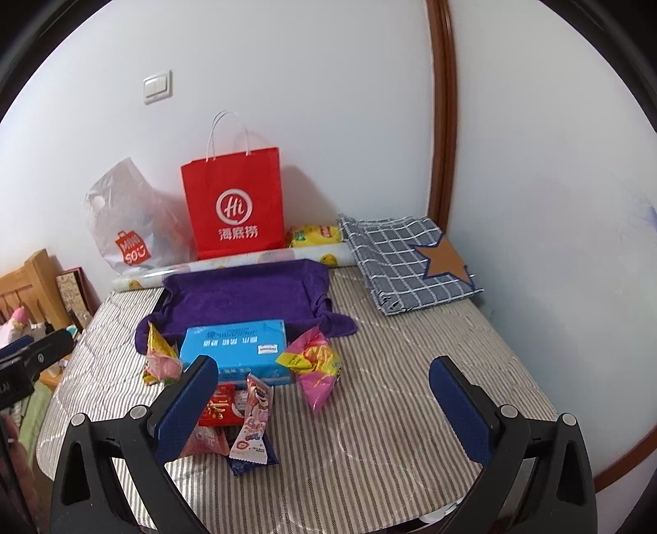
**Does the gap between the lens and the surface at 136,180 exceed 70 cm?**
No

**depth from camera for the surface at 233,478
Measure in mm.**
215 mm

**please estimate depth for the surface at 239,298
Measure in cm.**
50.0 cm

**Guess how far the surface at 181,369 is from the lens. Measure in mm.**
279 mm

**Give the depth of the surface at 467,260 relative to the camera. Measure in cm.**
63.9 cm

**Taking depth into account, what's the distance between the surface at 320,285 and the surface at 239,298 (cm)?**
17.1 cm

